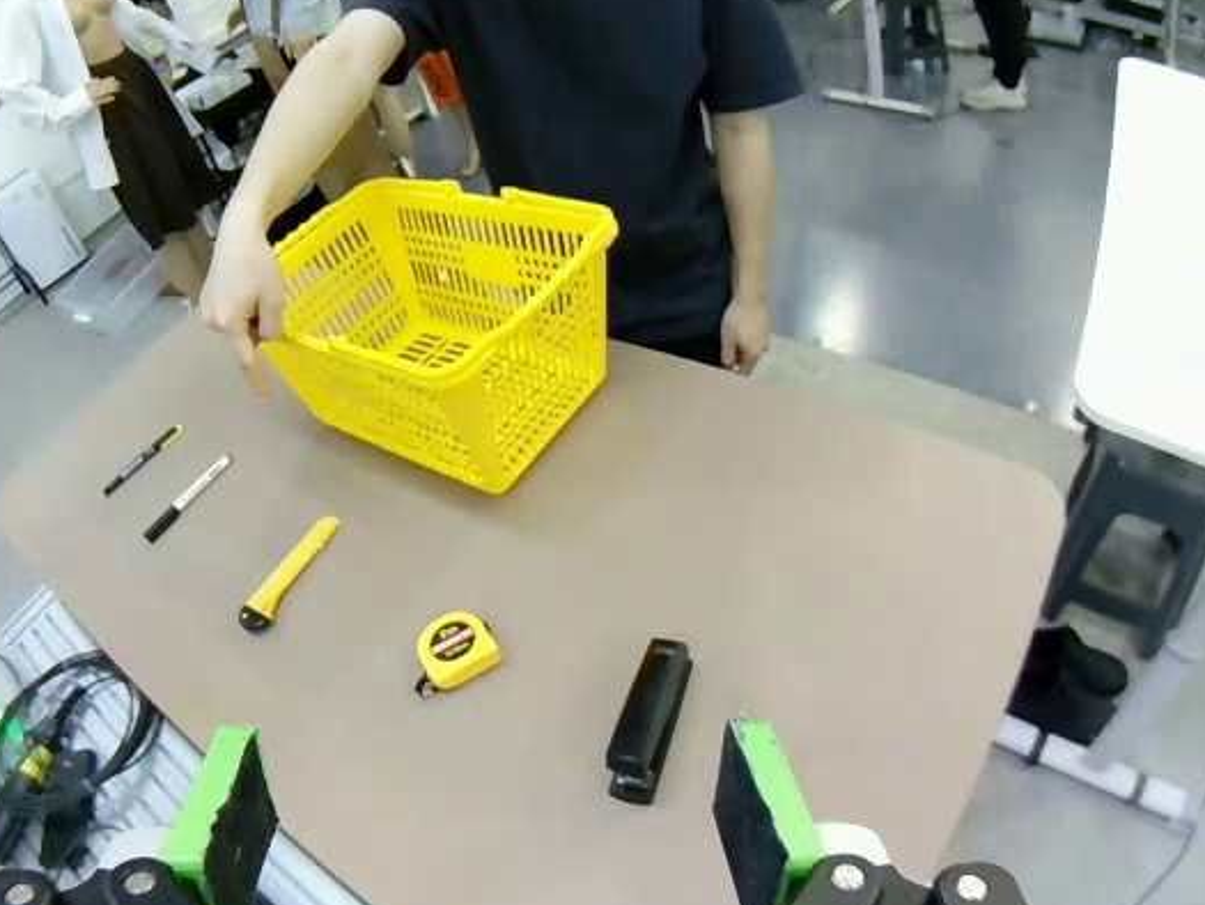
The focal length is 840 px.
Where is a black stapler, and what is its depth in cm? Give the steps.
Location: (652, 708)
Endpoints: (622, 800), (671, 642)
Apparent span = √((671 - 622)² + (800 - 642)²) = 165 px
True span ≈ 12.0 cm
Distance = focal length × true span / apparent span = 840 × 12.0 / 165 = 61.1 cm
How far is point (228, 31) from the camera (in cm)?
275.0
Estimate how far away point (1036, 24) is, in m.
3.184
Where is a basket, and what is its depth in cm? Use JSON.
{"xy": [444, 322], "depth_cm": 98.5}
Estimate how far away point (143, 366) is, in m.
1.166
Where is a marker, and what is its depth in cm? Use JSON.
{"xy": [157, 529], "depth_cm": 89.3}
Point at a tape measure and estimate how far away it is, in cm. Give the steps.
Location: (460, 651)
Endpoints: (424, 664), (489, 631)
Apparent span = √((489 - 424)² + (664 - 631)²) = 73 px
True span ≈ 5.9 cm
Distance = focal length × true span / apparent span = 840 × 5.9 / 73 = 67.9 cm
